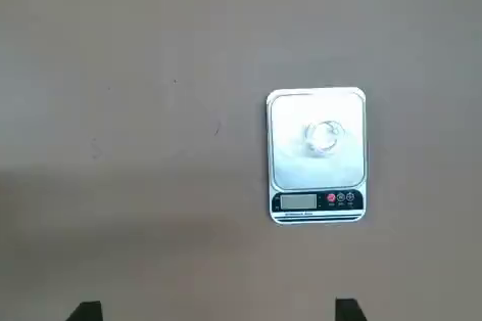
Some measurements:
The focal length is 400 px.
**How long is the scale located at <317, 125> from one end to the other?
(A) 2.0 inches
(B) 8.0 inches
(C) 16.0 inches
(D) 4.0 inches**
(B)

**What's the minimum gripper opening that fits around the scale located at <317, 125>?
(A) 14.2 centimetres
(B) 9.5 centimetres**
(A)

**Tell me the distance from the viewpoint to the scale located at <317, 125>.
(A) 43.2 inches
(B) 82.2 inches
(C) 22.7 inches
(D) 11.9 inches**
(C)

